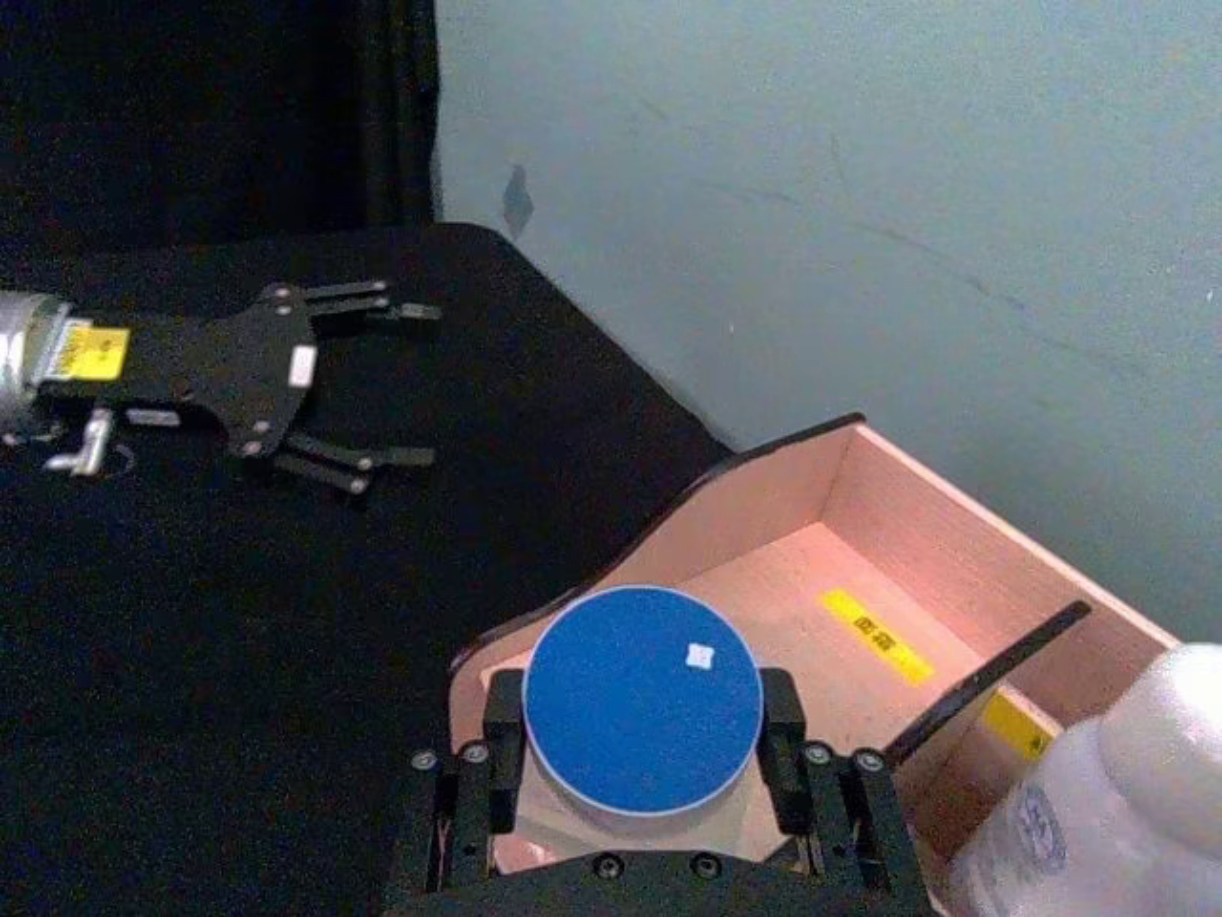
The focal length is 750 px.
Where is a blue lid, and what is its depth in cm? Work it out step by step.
Location: (642, 696)
Opposite edges: (524, 701), (760, 701)
Span in the image = 760 - 524 = 236 px
Actual span ≈ 4.7 cm
Distance = focal length × actual span / span in the image = 750 × 4.7 / 236 = 14.9 cm
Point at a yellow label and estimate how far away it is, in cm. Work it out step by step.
Location: (875, 635)
Opposite edges: (830, 592), (925, 678)
Span in the image = √((925 - 830)² + (678 - 592)²) = 128 px
Actual span ≈ 4.7 cm
Distance = focal length × actual span / span in the image = 750 × 4.7 / 128 = 27.5 cm
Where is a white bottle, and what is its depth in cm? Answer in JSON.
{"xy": [1110, 831], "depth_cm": 15.7}
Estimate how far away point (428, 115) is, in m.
0.86
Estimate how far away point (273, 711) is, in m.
0.33
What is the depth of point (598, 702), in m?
0.15
